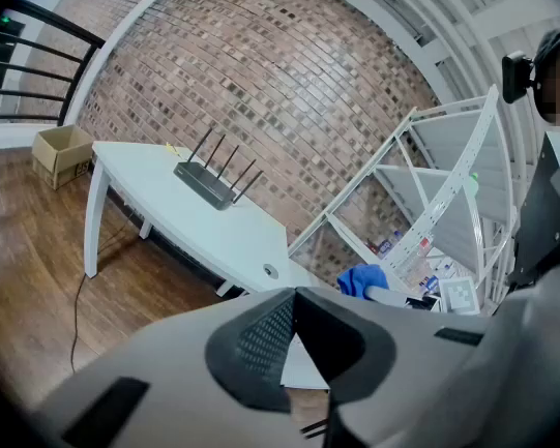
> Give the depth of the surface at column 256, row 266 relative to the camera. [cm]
51.3 cm
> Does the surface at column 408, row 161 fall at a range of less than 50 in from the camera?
Yes
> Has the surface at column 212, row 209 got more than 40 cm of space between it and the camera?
Yes
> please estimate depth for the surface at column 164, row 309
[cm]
82.0 cm
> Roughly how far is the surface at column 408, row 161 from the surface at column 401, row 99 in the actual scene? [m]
0.709 m
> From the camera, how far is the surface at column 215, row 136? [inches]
33.2 in
